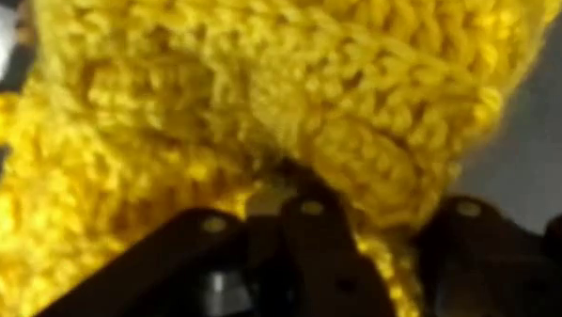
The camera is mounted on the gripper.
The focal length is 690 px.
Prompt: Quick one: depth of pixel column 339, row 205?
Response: 13.1 centimetres

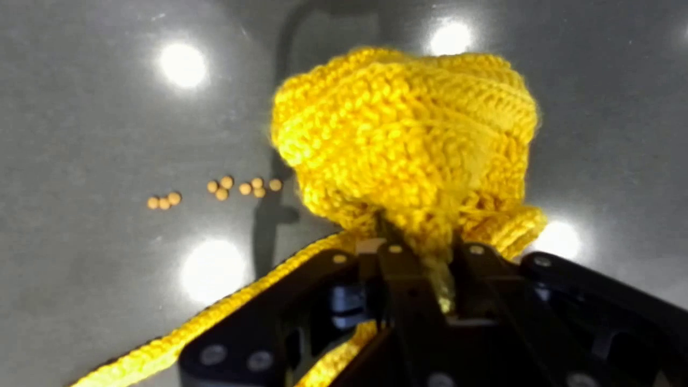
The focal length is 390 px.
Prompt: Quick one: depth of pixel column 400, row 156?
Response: 13.4 centimetres

